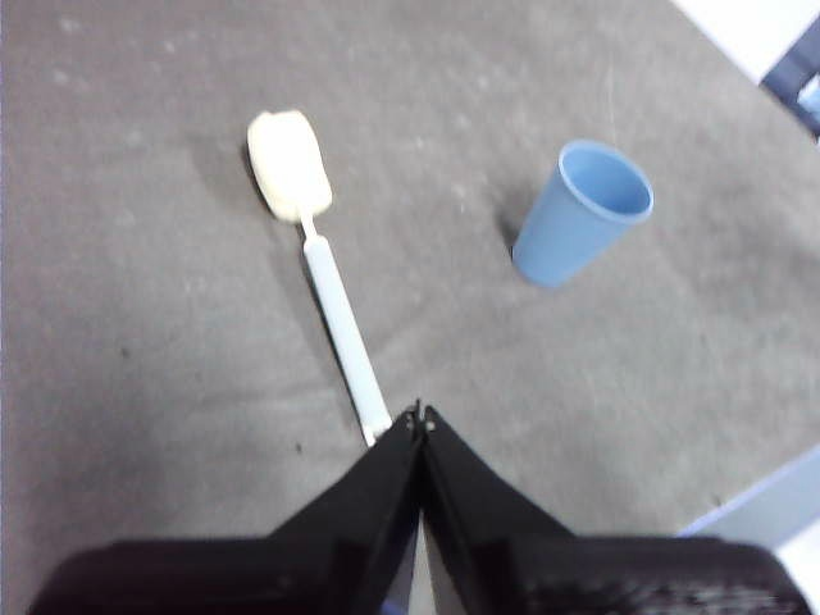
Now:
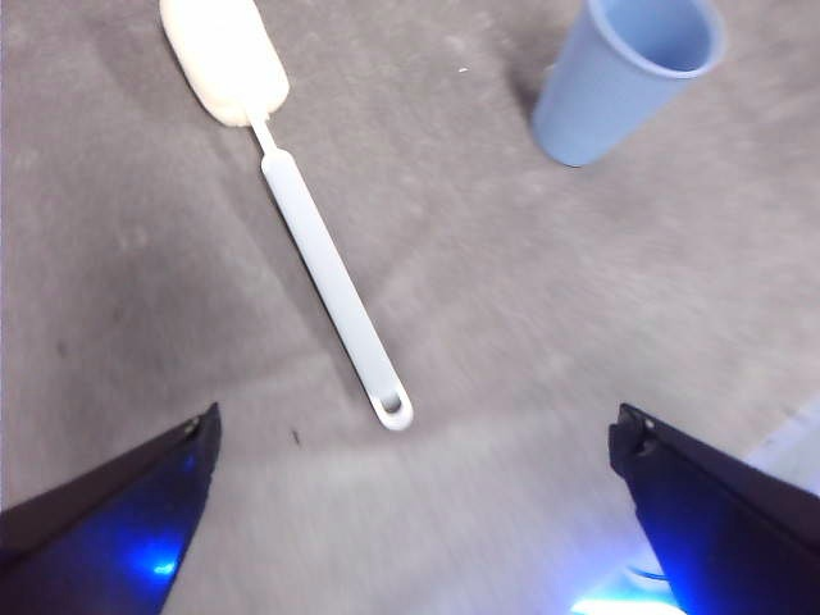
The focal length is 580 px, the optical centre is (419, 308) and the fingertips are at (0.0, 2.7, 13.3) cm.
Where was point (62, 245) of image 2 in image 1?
[140, 281]
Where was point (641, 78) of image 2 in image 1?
[594, 217]
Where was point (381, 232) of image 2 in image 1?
[387, 309]
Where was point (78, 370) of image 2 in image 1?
[135, 371]
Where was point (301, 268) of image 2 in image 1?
[321, 325]
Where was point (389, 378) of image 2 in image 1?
[380, 415]
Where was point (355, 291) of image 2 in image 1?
[363, 346]
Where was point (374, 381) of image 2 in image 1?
[368, 415]
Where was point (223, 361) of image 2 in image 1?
[249, 383]
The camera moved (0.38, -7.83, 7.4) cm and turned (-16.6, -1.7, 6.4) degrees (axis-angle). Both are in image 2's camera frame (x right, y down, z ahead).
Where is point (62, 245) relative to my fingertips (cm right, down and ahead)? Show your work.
In image 1: (140, 281)
Lens distortion: small
Corrected for the turn = (140, 281) rotated by (16.6, 1.7, -6.4) degrees = (137, 140)
Shift in y = 140 − 245 = -105 px
Pixels from centre = 140 − 308 = -168 px
Depth = (focal length × move down − pixels from centre × move ahead) ÷ shift = (580 × (-7.83) − (-168) × 7.4) ÷ (-105) = (-4541.4 − (-1243.2)) ÷ (-105) = -3298.2 ÷ (-105) = 31.4 cm
Right of the camera = (x − centre x) × depth ÷ focal length = (62 − 419) × 31.4 ÷ 580 = -19.3 cm
Down from the camera = (y − centre y) × depth ÷ focal length = (245 − 308) × 31.4 ÷ 580 = -3.4 cm
From the fingertips = (right, down, depth) − fingertips = (-19.3, -3.4, 31.4) − (0.0, 2.7, 13.3) = (-19.3, -6.1, 18.1) cm
Between the fingers? no
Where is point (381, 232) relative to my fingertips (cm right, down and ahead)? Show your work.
In image 1: (387, 309)
Lens distortion: small
Corrected for the turn = (387, 309) rotated by (16.6, 1.7, -6.4) degrees = (394, 139)
Shift in y = 139 − 232 = -93 px
Pixels from centre = 139 − 308 = -169 px
Depth = (focal length × move down − pixels from centre × move ahead) ÷ shift = (580 × (-7.83) − (-169) × 7.4) ÷ (-93) = (-4541.4 − (-1250.6)) ÷ (-93) = -3290.8 ÷ (-93) = 35.4 cm
Right of the camera = (x − centre x) × depth ÷ focal length = (381 − 419) × 35.4 ÷ 580 = -2.3 cm
Down from the camera = (y − centre y) × depth ÷ focal length = (232 − 308) × 35.4 ÷ 580 = -4.6 cm
From the fingertips = (right, down, depth) − fingertips = (-2.3, -4.6, 35.4) − (0.0, 2.7, 13.3) = (-2.3, -7.3, 22.1) cm
Between the fingers? no
